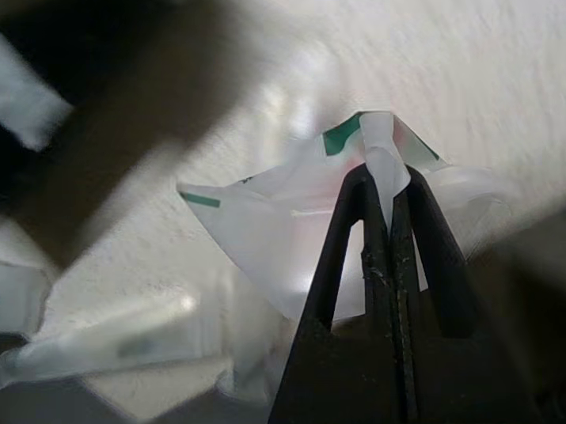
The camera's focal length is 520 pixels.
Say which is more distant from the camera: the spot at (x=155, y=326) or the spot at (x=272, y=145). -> The spot at (x=155, y=326).
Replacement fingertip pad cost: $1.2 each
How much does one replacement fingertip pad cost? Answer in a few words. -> $1.2 each
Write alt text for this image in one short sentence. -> A black gripper pinches a thin, whitish wrapper with green marks above a blurry, pale surface.
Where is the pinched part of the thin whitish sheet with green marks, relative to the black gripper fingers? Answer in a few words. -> between the gripper fingers
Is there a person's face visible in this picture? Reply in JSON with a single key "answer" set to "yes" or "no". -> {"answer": "no"}
